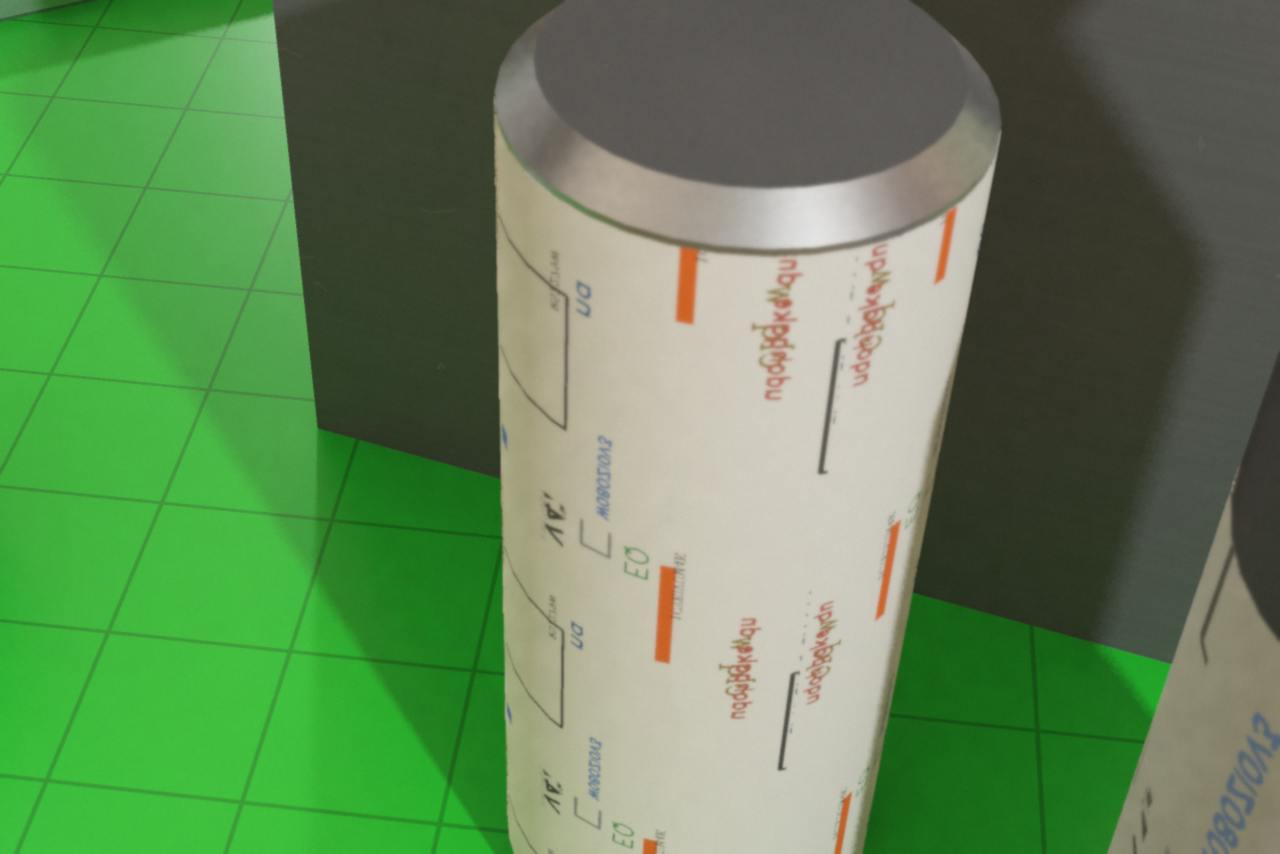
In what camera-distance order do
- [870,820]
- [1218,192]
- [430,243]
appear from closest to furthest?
[1218,192] < [870,820] < [430,243]

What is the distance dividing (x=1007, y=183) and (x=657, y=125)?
9.4 centimetres

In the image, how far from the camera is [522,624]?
240mm

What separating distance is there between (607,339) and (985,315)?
0.10 meters

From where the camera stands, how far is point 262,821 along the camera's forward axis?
28.9cm

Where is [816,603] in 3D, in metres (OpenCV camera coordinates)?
(0.020, 0.020, 0.220)

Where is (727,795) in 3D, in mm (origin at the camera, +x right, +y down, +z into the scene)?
(11, 46, 241)

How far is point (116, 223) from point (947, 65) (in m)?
0.24

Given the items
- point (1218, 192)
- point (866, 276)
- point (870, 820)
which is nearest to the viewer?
point (866, 276)

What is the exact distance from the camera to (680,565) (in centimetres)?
21.3

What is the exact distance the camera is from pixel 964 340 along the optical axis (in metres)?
0.29

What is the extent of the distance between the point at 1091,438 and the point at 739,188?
128 millimetres

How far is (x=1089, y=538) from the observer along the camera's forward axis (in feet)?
1.01

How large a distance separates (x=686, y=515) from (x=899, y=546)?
3.1 cm

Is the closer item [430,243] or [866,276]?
[866,276]

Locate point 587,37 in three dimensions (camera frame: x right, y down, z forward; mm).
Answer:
(-6, -41, 202)

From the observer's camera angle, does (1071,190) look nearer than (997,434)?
Yes

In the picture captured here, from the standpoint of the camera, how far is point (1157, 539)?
0.991 ft

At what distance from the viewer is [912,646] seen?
0.32 m

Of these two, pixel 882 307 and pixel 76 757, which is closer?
pixel 882 307

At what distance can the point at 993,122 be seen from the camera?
0.652 ft

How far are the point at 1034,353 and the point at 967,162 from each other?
0.327 feet

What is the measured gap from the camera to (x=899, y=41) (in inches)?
8.02
